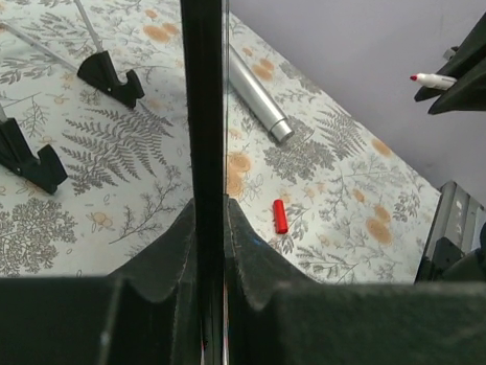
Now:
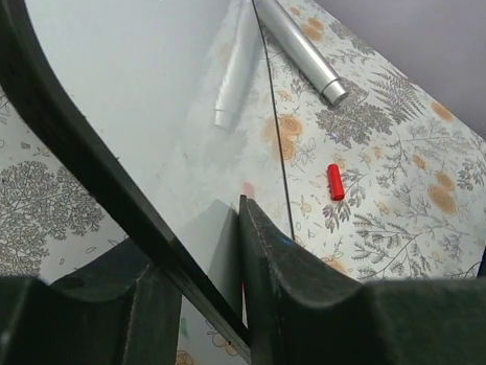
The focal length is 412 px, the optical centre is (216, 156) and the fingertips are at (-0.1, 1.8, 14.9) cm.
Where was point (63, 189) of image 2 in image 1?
[18, 228]
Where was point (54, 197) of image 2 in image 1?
[9, 235]
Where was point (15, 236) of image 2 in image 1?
out of view
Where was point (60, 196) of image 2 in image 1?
[14, 234]
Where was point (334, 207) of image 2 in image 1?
[279, 240]
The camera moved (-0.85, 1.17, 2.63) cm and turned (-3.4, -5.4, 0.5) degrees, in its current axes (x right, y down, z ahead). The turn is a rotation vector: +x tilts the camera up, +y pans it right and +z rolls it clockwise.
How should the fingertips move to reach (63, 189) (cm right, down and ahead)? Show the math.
In image 1: (18, 228)
Lens distortion: small
Without the rotation = (18, 228) rotated by (3.4, 5.4, -0.5) degrees = (66, 202)
Parallax in y = 202 - 189 = 13 px
Pixels from centre = 202 - 156 = 46 px
Depth = (focal length * move down - pixels from centre * move ahead) / parallax = (412 * 1.17 - 46 * 2.63) / 13 = (482.04 - 120.98) / 13 = 361.06 / 13 = 27.8 cm
Right of the camera = (x - centre x) * depth / focal length = (63 - 216) * 27.8 / 412 = -10.3 cm
Down from the camera = (y - centre y) * depth / focal length = (189 - 156) * 27.8 / 412 = 2.2 cm
From the fingertips = (right, down, depth) - fingertips = (-10.3, 2.2, 27.8) - (-0.1, 1.8, 14.9) = (-10.2, 0.4, 12.9) cm
Is that point where the fingertips would close? no
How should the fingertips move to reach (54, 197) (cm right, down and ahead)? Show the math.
In image 1: (9, 235)
Lens distortion: small
Without the rotation = (9, 235) rotated by (3.4, 5.4, -0.5) degrees = (58, 209)
Parallax in y = 209 - 197 = 12 px
Pixels from centre = 209 - 156 = 53 px
Depth = (focal length * move down - pixels from centre * move ahead) / parallax = (412 * 1.17 - 53 * 2.63) / 12 = (482.04 - 139.39) / 12 = 342.65 / 12 = 28.6 cm
Right of the camera = (x - centre x) * depth / focal length = (54 - 216) * 28.6 / 412 = -11.2 cm
Down from the camera = (y - centre y) * depth / focal length = (197 - 156) * 28.6 / 412 = 2.8 cm
From the fingertips = (right, down, depth) - fingertips = (-11.2, 2.8, 28.6) - (-0.1, 1.8, 14.9) = (-11.1, 1.0, 13.7) cm
Is that point where the fingertips would close? no
